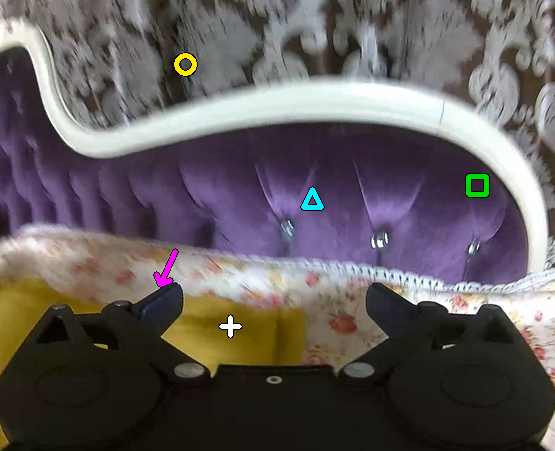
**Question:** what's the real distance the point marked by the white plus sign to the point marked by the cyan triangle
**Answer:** 137 mm

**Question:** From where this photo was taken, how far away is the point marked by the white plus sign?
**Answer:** 214 mm

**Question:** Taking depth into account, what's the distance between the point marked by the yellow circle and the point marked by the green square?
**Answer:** 376 mm

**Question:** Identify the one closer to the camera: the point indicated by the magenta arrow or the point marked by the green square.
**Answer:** the point marked by the green square

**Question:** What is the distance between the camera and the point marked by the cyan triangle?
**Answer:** 271 mm

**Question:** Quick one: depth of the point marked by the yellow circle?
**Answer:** 327 mm

